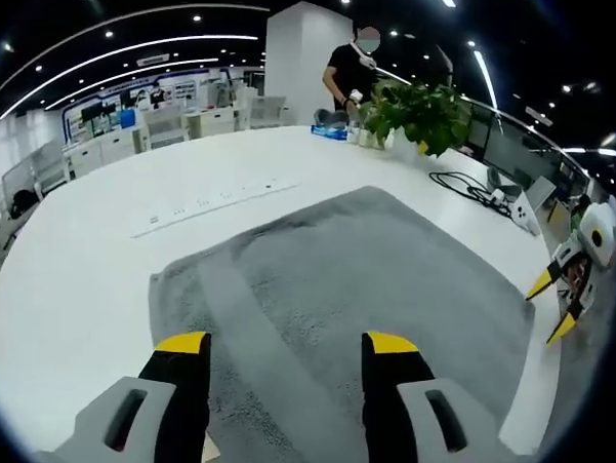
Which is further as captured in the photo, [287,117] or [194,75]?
[194,75]

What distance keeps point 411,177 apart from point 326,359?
528mm

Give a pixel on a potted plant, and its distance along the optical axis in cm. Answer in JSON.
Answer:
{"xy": [415, 100], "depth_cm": 50.4}

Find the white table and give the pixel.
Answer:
[87, 264]

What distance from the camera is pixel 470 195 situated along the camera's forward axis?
49.8 centimetres

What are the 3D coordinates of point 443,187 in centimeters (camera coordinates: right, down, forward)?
(37.8, -12.4, 51.3)

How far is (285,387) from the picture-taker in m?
0.125

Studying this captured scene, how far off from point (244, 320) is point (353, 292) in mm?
106

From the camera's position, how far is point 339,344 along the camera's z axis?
0.158m

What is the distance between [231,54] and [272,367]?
6.684 m

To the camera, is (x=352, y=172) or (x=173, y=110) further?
(x=173, y=110)

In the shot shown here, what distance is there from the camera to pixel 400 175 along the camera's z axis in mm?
529

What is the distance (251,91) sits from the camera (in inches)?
102.57

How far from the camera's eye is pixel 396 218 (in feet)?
1.088

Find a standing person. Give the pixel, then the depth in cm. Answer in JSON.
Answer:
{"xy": [348, 69], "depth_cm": 118.7}

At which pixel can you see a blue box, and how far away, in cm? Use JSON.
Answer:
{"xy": [328, 132], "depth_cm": 80.2}

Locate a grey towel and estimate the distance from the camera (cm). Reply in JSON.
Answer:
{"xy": [364, 274], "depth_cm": 22.5}

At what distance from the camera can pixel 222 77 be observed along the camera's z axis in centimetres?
447.3

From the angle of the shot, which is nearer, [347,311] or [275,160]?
[347,311]

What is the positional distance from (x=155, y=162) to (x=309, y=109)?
2.620 metres

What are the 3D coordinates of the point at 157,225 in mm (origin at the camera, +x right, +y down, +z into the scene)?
(-220, -11, 264)

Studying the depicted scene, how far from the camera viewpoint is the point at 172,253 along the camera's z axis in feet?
0.729
